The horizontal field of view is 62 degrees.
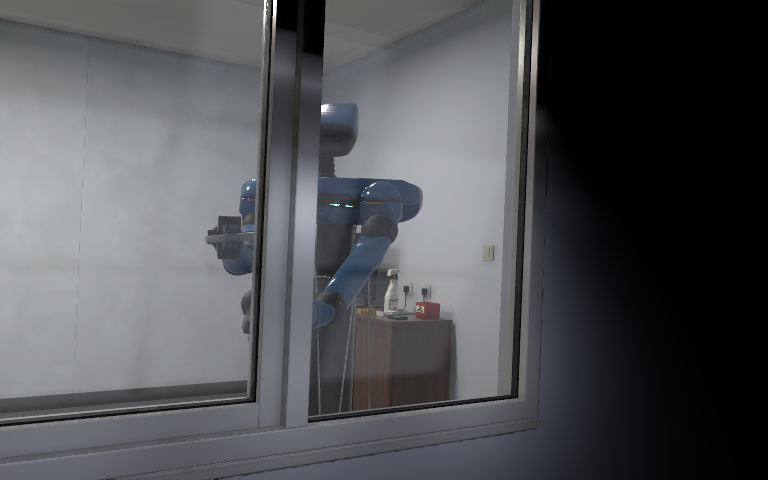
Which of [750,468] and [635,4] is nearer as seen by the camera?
[635,4]

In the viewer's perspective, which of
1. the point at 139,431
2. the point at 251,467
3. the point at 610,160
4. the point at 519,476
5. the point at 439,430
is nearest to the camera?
the point at 139,431

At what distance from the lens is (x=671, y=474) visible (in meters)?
1.963

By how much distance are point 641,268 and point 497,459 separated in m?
0.717

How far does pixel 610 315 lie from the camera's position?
5.925ft

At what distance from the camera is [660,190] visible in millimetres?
1918

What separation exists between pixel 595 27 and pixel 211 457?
1.449 meters

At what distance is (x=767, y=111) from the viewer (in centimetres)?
222.5

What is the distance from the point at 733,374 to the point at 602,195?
2.850 feet

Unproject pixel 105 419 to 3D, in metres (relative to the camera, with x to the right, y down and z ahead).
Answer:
(-0.491, 0.317, 1.134)

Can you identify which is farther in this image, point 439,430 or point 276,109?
point 439,430

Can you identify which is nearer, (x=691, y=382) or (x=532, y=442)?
(x=532, y=442)

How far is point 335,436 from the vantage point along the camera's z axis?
135.1cm

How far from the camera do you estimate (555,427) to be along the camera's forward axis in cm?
169.6

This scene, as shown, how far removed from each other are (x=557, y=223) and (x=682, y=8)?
2.788 feet

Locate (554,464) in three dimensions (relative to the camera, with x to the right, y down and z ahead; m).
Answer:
(0.450, 0.592, 1.696)

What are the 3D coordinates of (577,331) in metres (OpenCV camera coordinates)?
(0.522, 0.247, 1.736)

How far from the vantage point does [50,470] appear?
1.070 m

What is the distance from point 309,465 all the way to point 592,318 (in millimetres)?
887

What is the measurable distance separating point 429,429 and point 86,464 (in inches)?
28.49

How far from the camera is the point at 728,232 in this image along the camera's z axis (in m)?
2.109

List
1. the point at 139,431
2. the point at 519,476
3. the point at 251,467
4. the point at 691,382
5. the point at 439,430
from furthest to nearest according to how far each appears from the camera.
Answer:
the point at 691,382, the point at 519,476, the point at 439,430, the point at 251,467, the point at 139,431

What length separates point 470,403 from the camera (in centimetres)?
157.4
